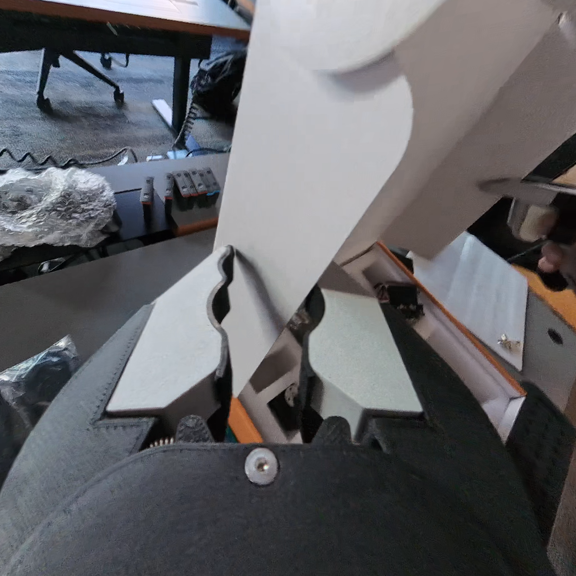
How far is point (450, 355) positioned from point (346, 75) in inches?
17.89

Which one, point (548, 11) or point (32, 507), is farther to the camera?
point (548, 11)

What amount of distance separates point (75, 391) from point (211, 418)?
0.238 metres

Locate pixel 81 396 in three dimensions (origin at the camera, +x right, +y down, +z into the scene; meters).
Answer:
(-0.049, 0.025, 0.065)

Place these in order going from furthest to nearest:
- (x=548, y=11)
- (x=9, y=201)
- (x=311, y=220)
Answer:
1. (x=9, y=201)
2. (x=548, y=11)
3. (x=311, y=220)

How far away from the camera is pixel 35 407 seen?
9.70 inches

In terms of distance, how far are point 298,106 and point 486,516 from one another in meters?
0.102

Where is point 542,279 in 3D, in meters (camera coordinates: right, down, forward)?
(0.302, -0.014, 0.357)

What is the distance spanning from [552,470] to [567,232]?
0.352 m

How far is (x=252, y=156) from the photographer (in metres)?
0.107

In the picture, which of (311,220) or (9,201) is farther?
(9,201)

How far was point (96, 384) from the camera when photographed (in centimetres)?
6.7

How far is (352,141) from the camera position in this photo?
0.072m

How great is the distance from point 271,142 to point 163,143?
5.809ft

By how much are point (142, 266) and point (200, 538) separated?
0.388 meters

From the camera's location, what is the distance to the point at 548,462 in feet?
1.464

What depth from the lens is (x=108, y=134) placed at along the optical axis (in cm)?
138.0

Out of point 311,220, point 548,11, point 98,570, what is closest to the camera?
point 98,570

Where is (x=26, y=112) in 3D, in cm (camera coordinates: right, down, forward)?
(-131.2, -88.8, 125.1)

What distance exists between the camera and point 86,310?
32.0cm

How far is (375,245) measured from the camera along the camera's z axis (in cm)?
46.1

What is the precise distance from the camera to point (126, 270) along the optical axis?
1.194ft

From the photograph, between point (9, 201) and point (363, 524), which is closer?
point (363, 524)
